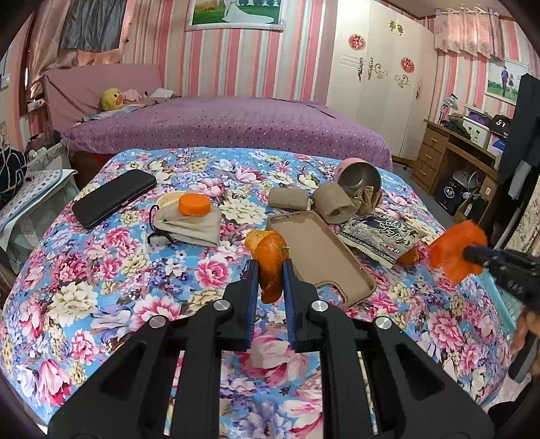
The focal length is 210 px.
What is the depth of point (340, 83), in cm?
192.6
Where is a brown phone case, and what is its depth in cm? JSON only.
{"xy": [321, 257], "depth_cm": 23.2}
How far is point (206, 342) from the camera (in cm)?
5.5
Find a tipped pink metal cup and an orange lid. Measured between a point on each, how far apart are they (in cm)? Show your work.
Tipped pink metal cup: pixel (359, 176), depth ≈ 32.7 cm
Orange lid: pixel (194, 206), depth ≈ 22.9 cm
Offset in the image plane ≈ 24.5 cm
Depth offset = 32.7 - 22.9 = 9.8 cm
Straight-line distance = √(offset in the image plane² + depth offset²) = √(24.5² + 9.8²) = 26.4 cm
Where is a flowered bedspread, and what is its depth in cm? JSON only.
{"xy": [101, 287], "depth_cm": 15.4}
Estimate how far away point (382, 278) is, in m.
0.212
